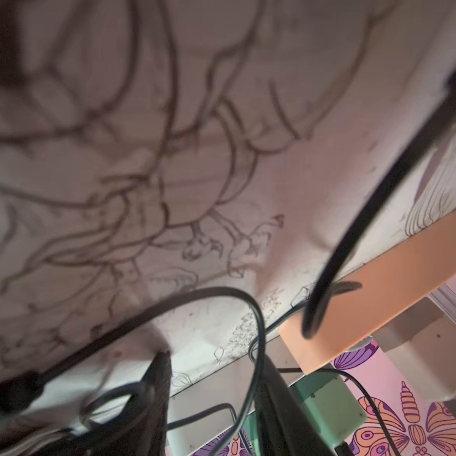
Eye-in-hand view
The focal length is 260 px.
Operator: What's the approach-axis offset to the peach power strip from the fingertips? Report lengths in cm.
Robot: 6.7 centimeters
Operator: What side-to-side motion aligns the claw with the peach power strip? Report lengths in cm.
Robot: 12.0 centimeters right
